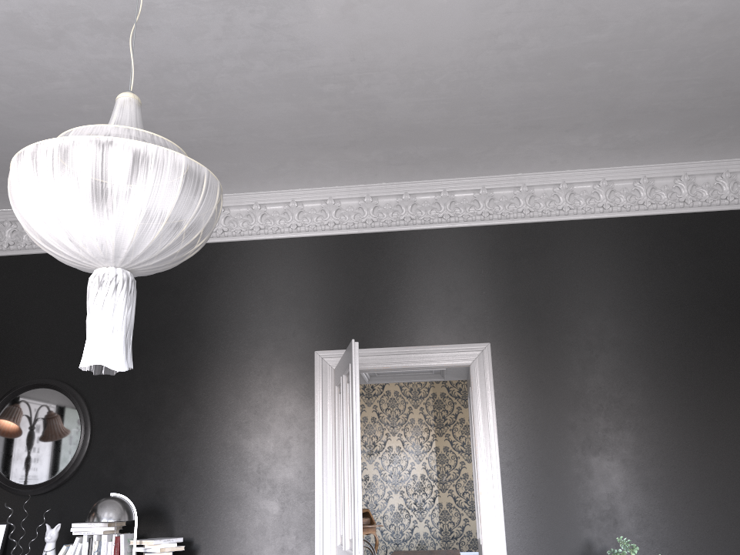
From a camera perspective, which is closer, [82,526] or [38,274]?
[82,526]

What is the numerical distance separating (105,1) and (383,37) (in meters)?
1.50

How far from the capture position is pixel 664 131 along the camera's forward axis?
5.02 metres

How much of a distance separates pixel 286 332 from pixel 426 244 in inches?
53.6

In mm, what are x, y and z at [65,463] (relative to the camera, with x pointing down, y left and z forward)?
(1469, 2408, 5379)

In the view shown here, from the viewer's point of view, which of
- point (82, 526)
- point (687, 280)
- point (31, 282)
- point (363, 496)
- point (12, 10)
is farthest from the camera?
point (363, 496)

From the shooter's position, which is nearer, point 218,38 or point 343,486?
point 218,38

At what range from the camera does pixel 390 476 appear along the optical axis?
43.4ft

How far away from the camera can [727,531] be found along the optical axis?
477 cm

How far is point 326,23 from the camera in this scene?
3797mm

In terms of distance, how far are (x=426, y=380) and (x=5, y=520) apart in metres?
3.56

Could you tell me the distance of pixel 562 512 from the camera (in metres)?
4.92

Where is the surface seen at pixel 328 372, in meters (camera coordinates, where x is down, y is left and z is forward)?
(0.76, 0.33, 5.40)

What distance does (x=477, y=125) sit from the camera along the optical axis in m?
4.87

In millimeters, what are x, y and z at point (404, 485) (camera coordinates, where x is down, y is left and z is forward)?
(4081, -680, 13325)

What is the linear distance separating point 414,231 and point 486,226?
59 cm

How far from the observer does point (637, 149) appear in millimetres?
5278

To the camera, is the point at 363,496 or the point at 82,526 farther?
the point at 363,496

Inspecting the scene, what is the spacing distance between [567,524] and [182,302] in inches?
137

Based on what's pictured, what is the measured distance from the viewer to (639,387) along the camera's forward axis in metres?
5.13

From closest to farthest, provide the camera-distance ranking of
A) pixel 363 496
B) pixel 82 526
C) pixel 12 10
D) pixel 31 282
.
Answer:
pixel 12 10 → pixel 82 526 → pixel 31 282 → pixel 363 496

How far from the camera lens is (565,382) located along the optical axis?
5.20 metres

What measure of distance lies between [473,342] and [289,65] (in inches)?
99.7
